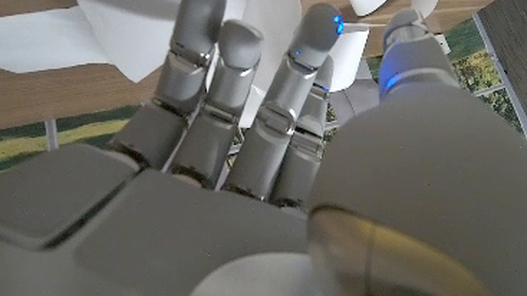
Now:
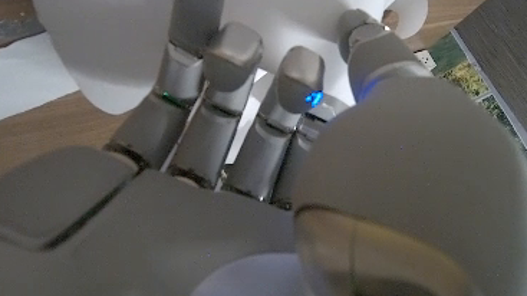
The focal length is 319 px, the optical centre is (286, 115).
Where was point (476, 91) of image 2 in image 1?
[488, 82]
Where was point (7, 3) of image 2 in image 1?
out of view
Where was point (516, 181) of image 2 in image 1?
on the gripper
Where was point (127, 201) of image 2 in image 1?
on the gripper
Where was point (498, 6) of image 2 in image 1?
out of view
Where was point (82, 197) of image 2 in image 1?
on the gripper
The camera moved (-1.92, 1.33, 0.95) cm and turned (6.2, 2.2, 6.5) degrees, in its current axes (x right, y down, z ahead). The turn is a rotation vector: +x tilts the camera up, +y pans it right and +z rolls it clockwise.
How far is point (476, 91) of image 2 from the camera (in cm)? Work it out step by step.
Same point in image 1: (488, 82)
Lens distortion: small
Without the rotation = (488, 82) rotated by (-6.2, -2.2, -6.5) degrees = (467, 96)
Parallax in x = 467 - 476 = -9 px, too small to triangulate
Depth ≈ 90.7 cm
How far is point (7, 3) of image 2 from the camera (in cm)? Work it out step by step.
Same point in image 1: out of view, so can't triangulate
Depth ≈ 19.0 cm
